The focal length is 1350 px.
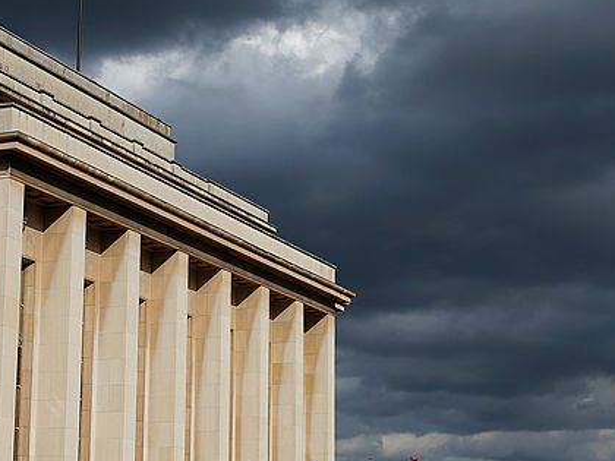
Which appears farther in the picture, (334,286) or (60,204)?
(334,286)

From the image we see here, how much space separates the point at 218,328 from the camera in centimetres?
5388

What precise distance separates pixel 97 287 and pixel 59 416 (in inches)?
248

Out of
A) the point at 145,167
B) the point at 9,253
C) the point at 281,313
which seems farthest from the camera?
the point at 281,313

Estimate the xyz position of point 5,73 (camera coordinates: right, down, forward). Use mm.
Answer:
(-11903, -6155, 53800)

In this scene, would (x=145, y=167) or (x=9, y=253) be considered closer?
(x=9, y=253)

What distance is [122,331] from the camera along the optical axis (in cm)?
4642

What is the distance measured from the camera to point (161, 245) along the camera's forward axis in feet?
165

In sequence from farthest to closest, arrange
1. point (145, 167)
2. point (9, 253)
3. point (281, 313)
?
point (281, 313) → point (145, 167) → point (9, 253)

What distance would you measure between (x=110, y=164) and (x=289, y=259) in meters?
15.0

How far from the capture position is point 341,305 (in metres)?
65.8

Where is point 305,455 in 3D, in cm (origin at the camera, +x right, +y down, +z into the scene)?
(-10, 1021, 6066)

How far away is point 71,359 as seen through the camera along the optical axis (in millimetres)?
42871

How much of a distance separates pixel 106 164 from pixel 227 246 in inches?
324

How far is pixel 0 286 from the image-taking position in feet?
134

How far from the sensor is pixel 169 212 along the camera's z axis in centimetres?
4916

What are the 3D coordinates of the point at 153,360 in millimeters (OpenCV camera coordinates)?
(-5787, 4895, 50574)

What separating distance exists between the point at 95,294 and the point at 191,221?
5180 mm

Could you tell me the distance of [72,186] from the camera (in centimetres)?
4478

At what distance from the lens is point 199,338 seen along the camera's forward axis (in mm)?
54206

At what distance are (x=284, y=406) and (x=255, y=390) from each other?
268 cm

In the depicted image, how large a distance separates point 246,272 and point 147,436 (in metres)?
9.77

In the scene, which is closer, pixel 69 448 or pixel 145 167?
pixel 69 448
